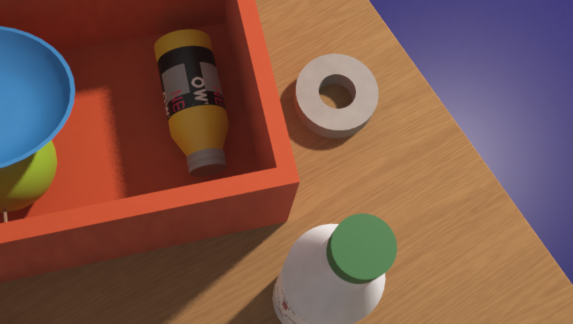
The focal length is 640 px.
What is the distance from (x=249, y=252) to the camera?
0.513 meters

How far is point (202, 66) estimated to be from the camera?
508 millimetres

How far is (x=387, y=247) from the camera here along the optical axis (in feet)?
0.941

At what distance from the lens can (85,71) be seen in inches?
21.56

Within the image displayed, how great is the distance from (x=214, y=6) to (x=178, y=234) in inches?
7.81

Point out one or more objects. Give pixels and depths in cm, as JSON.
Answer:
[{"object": "bottle", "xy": [193, 99], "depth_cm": 49.6}]

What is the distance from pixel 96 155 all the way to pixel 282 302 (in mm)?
210

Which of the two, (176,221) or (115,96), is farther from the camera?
(115,96)

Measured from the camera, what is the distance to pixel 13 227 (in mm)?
388

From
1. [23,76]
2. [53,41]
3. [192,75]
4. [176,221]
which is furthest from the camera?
[53,41]

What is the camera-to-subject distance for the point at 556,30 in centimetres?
145.0

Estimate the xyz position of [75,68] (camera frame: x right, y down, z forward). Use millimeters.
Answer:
(-181, -80, 548)

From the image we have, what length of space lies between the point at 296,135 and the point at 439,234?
0.146m

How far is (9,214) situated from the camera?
506mm

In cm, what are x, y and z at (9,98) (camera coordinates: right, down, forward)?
(-19.8, -4.5, 45.7)

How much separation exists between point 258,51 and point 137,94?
155 millimetres

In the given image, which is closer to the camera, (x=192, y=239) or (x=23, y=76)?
(x=23, y=76)

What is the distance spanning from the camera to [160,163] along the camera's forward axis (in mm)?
528
